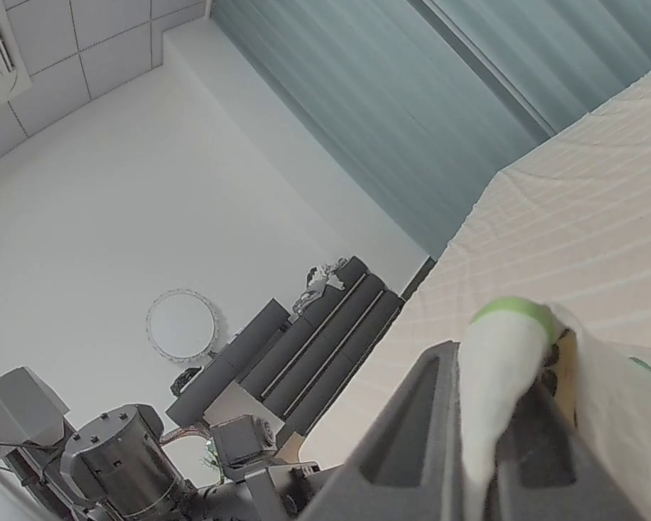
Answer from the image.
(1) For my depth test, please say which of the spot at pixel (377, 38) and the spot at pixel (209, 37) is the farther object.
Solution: The spot at pixel (209, 37) is further away.
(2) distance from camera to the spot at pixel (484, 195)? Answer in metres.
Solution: Somewhere near 1.53 m.
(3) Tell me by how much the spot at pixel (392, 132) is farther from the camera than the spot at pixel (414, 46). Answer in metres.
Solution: Around 0.58 m, I think.
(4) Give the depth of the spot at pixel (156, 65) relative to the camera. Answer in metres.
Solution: Depth: 3.06 m.
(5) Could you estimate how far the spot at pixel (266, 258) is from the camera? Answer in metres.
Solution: I'd estimate 2.99 m.
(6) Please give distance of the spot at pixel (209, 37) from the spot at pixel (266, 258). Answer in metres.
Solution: About 1.90 m.
